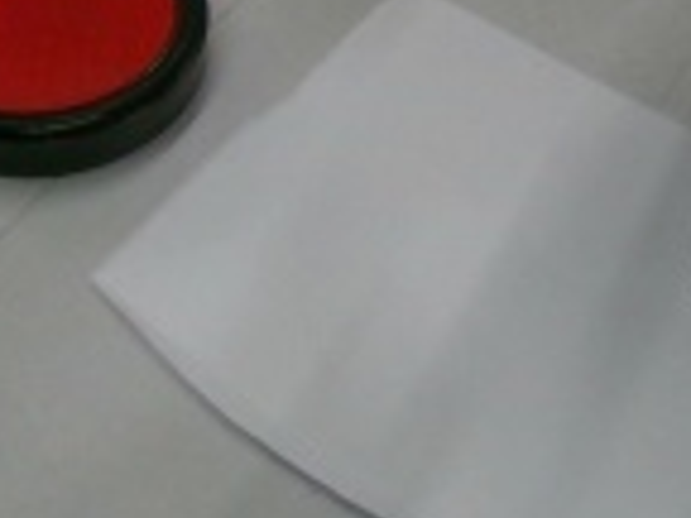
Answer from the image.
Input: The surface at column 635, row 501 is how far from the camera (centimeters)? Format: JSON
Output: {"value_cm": 18.0}
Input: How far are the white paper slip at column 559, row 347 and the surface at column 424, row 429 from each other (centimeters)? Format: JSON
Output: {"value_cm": 3.1}
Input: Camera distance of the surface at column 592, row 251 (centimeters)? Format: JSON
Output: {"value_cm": 20.6}
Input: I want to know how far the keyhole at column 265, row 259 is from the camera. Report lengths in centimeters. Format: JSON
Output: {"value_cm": null}
